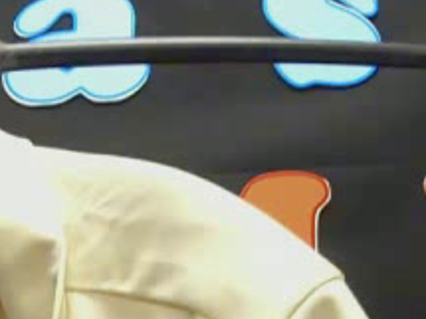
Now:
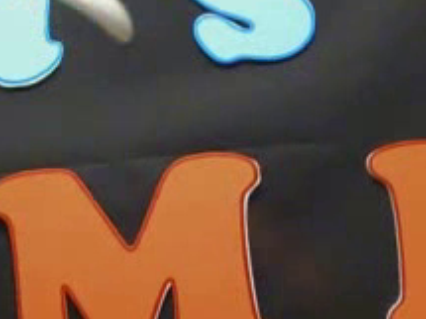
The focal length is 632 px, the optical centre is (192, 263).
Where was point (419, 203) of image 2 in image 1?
out of view
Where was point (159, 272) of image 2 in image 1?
hidden
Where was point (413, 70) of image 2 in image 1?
out of view
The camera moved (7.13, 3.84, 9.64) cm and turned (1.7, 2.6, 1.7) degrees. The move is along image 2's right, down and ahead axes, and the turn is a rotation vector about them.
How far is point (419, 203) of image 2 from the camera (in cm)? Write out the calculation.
Match in image 1: out of view, so can't triangulate
Depth by eye ~ 83.6 cm
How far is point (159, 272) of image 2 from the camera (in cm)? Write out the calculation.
Match in image 1: hidden, so can't triangulate
Depth by eye ~ 83.0 cm
